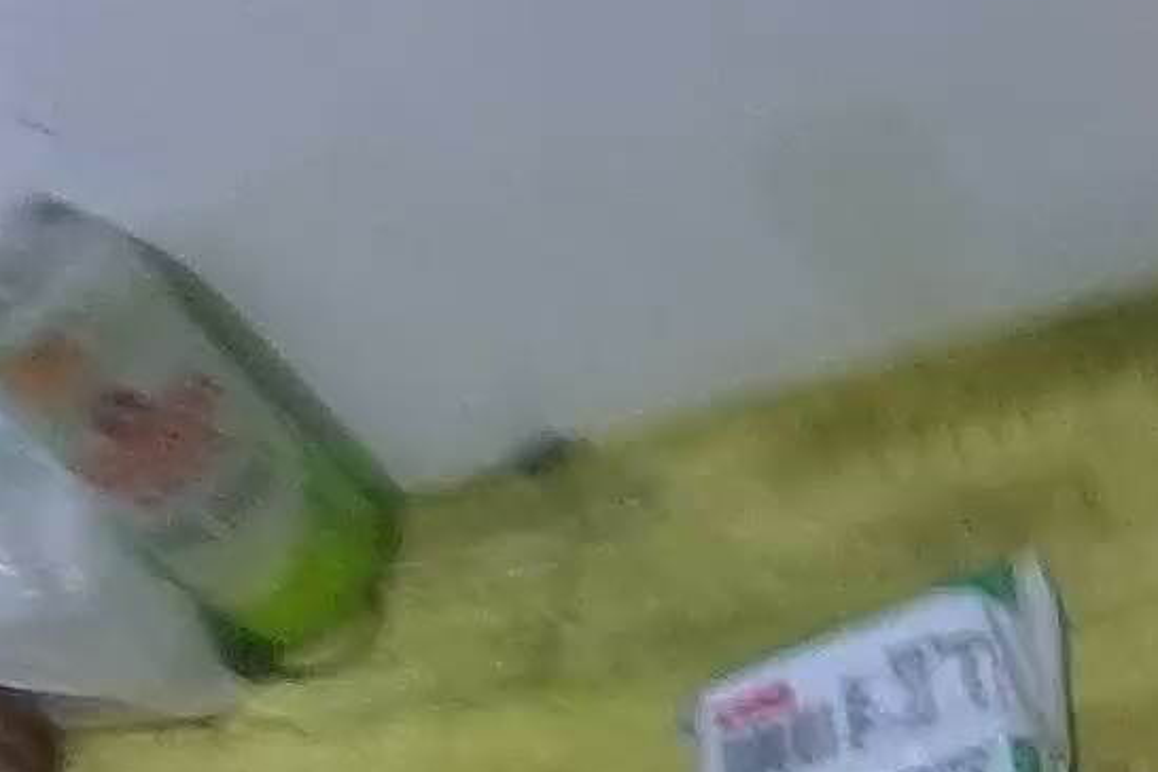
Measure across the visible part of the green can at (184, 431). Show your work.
True span ≈ 17.8 cm
Edges: (0, 225), (363, 631)
Span in pixels = √((363 - 0)² + (631 - 225)²) = 545 px
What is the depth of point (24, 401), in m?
0.465
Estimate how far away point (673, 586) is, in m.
0.446
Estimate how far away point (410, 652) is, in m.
0.501
